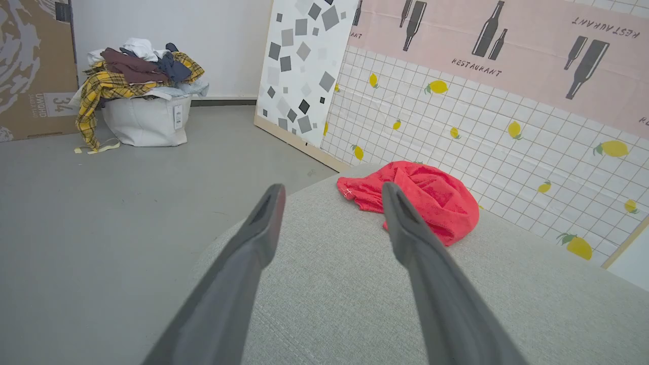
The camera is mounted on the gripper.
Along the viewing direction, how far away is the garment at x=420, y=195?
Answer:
Depth: 378 millimeters.
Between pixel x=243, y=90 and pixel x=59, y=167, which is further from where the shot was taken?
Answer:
That's pixel x=243, y=90.
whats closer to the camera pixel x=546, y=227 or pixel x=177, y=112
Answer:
Going with pixel x=546, y=227.
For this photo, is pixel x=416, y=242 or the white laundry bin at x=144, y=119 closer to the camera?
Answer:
Closer: pixel x=416, y=242
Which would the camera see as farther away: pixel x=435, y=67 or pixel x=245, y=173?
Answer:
Pixel x=245, y=173 is more distant.
